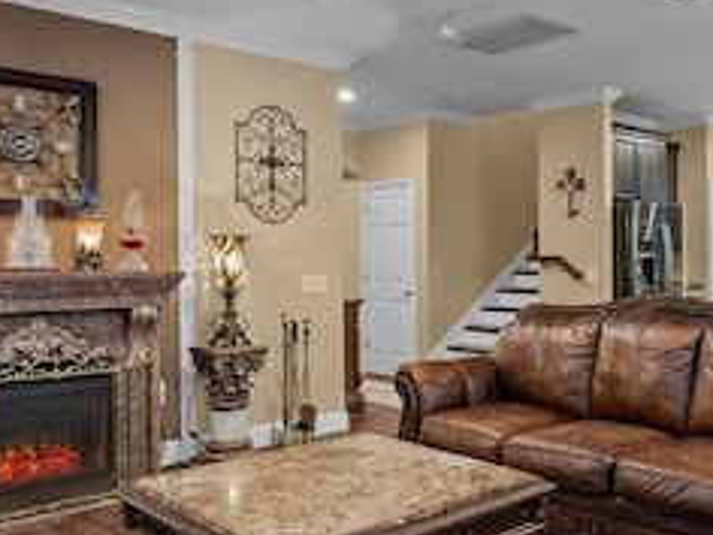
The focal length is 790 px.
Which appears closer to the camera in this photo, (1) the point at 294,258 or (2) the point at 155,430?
(2) the point at 155,430

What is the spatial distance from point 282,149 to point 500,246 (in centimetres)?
332

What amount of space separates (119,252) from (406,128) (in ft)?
11.7

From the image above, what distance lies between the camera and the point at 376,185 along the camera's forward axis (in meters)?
7.96

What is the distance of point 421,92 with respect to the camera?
6589 millimetres

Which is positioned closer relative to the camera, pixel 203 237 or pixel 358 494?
pixel 358 494

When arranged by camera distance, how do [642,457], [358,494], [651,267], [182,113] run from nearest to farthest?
[358,494], [642,457], [182,113], [651,267]

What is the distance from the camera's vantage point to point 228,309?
16.2ft

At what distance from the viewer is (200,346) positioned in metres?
5.05

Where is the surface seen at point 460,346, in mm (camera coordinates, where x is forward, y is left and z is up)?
(7556, -1062, -761)

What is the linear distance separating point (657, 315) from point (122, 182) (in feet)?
10.1

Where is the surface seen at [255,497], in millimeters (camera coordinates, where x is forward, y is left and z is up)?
(2390, 271, -672)

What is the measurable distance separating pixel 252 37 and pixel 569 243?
10.4 ft

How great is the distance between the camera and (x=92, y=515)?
4046mm

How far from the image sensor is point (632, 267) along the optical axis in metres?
6.51

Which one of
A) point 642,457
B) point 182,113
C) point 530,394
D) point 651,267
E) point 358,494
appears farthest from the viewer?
point 651,267

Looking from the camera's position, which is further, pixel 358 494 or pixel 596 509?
pixel 596 509

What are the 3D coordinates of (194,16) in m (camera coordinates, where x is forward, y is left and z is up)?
(4.90, 0.90, 1.49)

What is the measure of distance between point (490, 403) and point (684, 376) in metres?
0.99

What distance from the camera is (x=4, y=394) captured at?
4.12 meters

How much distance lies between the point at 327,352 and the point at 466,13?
8.14 ft

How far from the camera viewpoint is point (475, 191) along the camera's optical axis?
7.77m

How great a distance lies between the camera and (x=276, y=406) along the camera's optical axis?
5399mm
